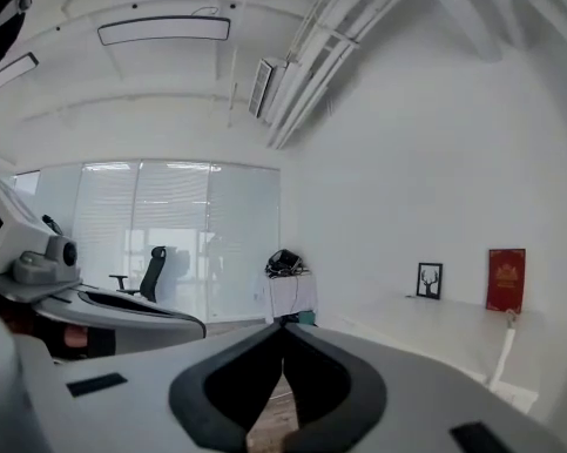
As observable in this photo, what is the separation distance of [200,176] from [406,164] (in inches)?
98.33

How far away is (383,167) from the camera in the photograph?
1.211 metres

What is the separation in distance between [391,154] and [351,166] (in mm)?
461

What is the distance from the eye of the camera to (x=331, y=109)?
6.240ft

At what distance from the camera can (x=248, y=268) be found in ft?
8.157

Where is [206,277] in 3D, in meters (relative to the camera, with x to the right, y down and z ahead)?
(-1.072, 0.696, 2.279)

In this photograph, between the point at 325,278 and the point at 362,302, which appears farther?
the point at 325,278

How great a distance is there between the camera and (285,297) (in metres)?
1.961

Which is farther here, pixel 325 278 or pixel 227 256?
pixel 227 256

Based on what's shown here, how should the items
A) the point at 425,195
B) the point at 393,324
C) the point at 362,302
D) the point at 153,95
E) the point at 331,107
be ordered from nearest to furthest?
the point at 393,324 < the point at 425,195 < the point at 362,302 < the point at 331,107 < the point at 153,95

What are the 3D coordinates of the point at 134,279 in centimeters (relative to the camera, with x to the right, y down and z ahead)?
(-204.3, 70.0, 195.2)

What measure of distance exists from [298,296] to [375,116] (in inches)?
78.43

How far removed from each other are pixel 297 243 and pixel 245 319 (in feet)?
4.507

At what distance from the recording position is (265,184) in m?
2.757

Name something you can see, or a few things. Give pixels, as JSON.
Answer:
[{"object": "handle", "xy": [506, 349]}]

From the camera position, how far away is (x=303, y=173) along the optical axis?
261.4cm

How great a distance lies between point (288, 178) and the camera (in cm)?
285.7

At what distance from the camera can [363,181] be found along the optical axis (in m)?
1.423
